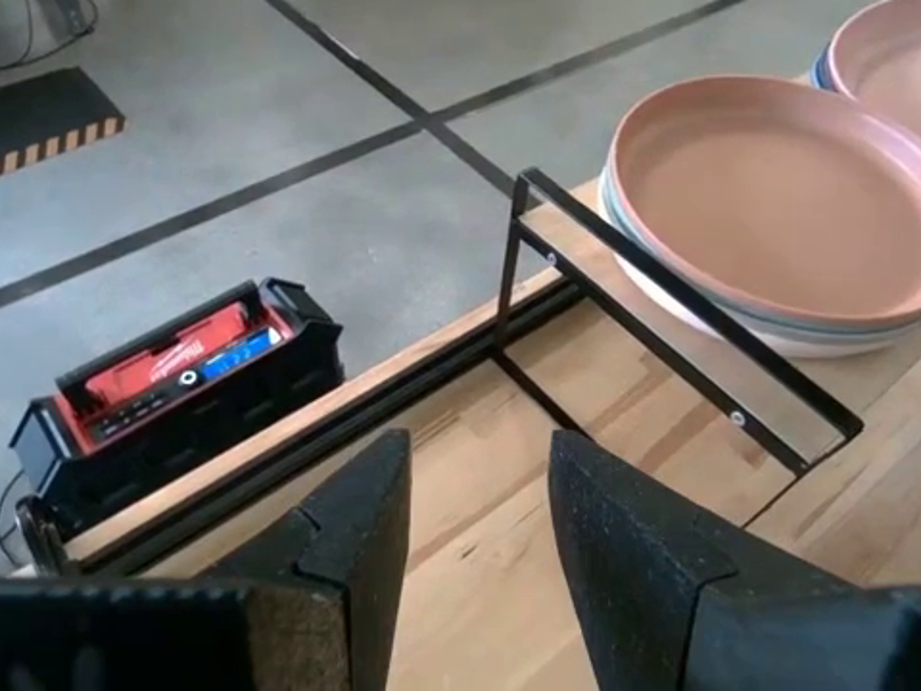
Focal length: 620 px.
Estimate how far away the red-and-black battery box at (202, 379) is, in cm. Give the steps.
Actual size ≈ 52.4 cm
Opposite edges: (29, 478), (322, 311)
Size in the image = √((322 − 29)² + (478 − 311)²) = 337 px
Depth = focal length × actual size ÷ size in the image = 620 × 52.4 ÷ 337 = 96.4 cm
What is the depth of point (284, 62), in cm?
249.3
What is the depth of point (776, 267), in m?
0.33
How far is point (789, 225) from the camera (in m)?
0.34
